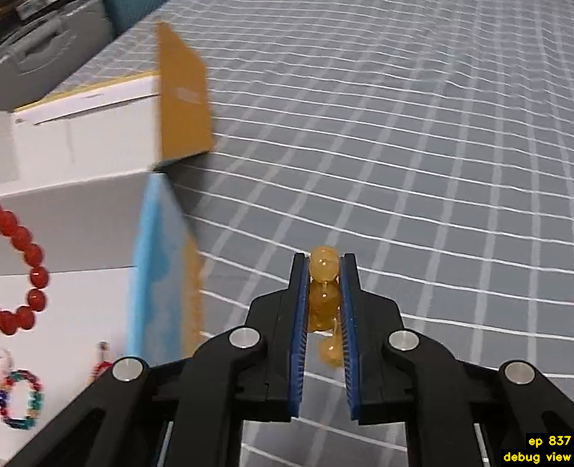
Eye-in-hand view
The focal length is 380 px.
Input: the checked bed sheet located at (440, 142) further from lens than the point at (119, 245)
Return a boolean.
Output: true
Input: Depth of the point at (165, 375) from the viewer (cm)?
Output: I'd say 7.5 centimeters.
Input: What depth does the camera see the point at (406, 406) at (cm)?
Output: Looks like 6.5 centimeters.
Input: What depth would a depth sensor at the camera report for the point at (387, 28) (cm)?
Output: 67.7 centimeters, roughly.
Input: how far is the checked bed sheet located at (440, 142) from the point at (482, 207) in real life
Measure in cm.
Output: Roughly 11.8 centimeters in a straight line.
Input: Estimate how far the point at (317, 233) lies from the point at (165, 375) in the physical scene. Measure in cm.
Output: I get 30.2 centimeters.
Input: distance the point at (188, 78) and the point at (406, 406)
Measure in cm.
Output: approx 38.0 centimeters
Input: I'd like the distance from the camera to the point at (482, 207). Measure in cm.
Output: It's about 36.3 centimeters away.
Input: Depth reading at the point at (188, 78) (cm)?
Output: Close to 36.5 centimeters.
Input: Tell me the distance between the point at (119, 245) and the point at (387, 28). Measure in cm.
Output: I'd say 66.6 centimeters.
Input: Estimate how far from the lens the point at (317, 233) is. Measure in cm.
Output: The camera is 37.0 centimeters from the point at (317, 233).
